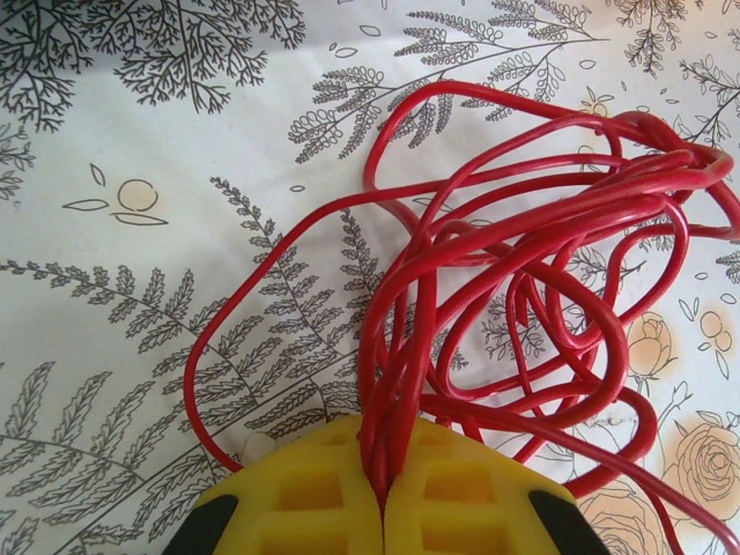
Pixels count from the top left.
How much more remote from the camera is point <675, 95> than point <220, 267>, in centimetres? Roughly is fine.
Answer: 5 cm
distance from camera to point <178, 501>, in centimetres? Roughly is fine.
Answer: 9 cm
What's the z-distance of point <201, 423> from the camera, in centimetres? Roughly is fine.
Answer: 9 cm
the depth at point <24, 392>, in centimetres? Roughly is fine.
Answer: 8 cm
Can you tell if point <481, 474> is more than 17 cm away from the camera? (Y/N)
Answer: N
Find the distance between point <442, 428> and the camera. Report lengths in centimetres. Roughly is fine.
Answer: 8 cm
